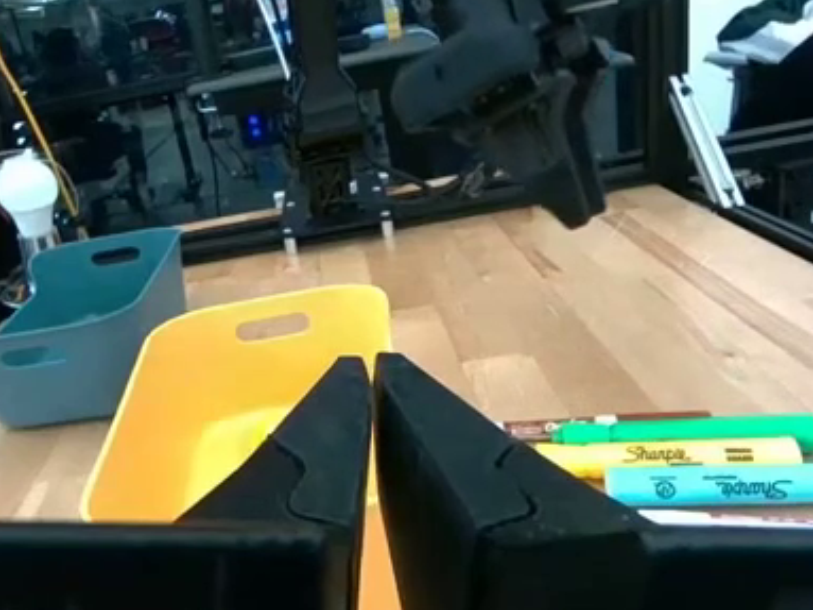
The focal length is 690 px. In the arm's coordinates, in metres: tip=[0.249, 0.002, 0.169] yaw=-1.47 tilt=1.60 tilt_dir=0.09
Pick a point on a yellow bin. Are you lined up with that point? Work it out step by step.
Yellow bin: pixel (240, 387)
Going straight down, the gripper lands: below the image
Gap right in the image ≈ -0.082 m
Gap up in the image ≈ 0.302 m
Image right, in the arm's axes = (cos(yaw), sin(yaw)) = (cos(-1.47), sin(-1.47)) = (0.101, -0.995)
Image up, in the arm's axes = (-sin(yaw), cos(yaw)) = (0.995, 0.101)
Move = gap right * image right + gap up * image up = -0.082 * (0.101, -0.995) + 0.302 * (0.995, 0.101) = (0.292, 0.112) m
Target = tip + move = (0.249, 0.002) + (0.292, 0.112) = (0.541, 0.114) m
Length of the move = sqrt(0.292^2 + 0.112^2) = 0.313 m
Lined up (within 0.02 m)? 0.313 >= 0.02, so no
